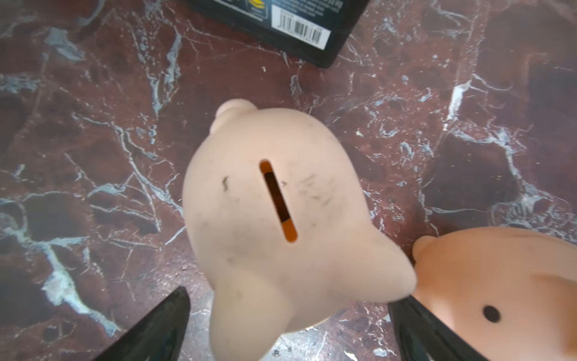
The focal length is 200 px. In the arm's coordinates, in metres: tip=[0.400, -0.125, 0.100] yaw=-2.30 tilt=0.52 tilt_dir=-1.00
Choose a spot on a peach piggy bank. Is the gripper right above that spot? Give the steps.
Peach piggy bank: at (499, 297)
Spot straight below the gripper: (273, 245)
Error right in the image ~ 0.114 m
Error up in the image ~ -0.008 m
Image right, in the arm's axes = (cos(yaw), sin(yaw)) = (cos(-2.30), sin(-2.30)) = (-0.666, -0.746)
Image up, in the arm's axes = (-sin(yaw), cos(yaw)) = (0.746, -0.666)
Move = error right * image right + error up * image up = 0.114 * (-0.666, -0.746) + (-0.008) * (0.746, -0.666) = (-0.082, -0.080) m
Target = tip + move = (0.400, -0.125) + (-0.082, -0.080) = (0.318, -0.205) m
Length of the move = sqrt((-0.082)**2 + (-0.080)**2) = 0.115 m
Lined up (within 0.02 m)? 0.115 >= 0.02, so no
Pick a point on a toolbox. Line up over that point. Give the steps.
Toolbox: at (297, 28)
Spot straight below the gripper: (273, 245)
Error right in the image ~ 0.013 m
Error up in the image ~ 0.151 m
Image right, in the arm's axes = (cos(yaw), sin(yaw)) = (cos(-2.30), sin(-2.30)) = (-0.666, -0.746)
Image up, in the arm's axes = (-sin(yaw), cos(yaw)) = (0.746, -0.666)
Move = error right * image right + error up * image up = 0.013 * (-0.666, -0.746) + 0.151 * (0.746, -0.666) = (0.104, -0.110) m
Target = tip + move = (0.400, -0.125) + (0.104, -0.110) = (0.504, -0.235) m
Length of the move = sqrt(0.104**2 + (-0.110)**2) = 0.151 m
Lined up to begin with (within 0.02 m)? 0.151 >= 0.02, so no
